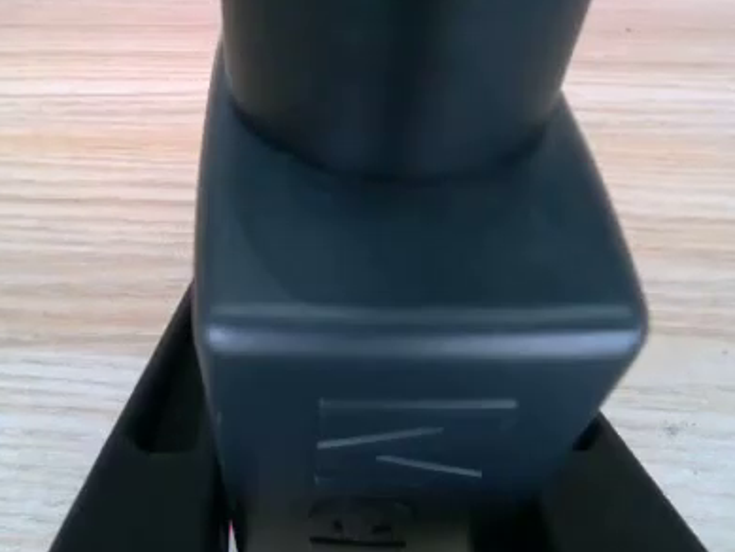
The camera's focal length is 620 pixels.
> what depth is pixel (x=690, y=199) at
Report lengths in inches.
I'd say 8.6 in.
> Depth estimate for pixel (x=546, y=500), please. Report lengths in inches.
3.1 in.
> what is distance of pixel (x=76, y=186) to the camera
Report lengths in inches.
Looks like 7.9 in.
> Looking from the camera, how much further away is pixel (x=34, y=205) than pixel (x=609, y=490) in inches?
By about 4.4 in.
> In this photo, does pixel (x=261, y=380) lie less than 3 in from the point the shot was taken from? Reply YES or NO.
YES
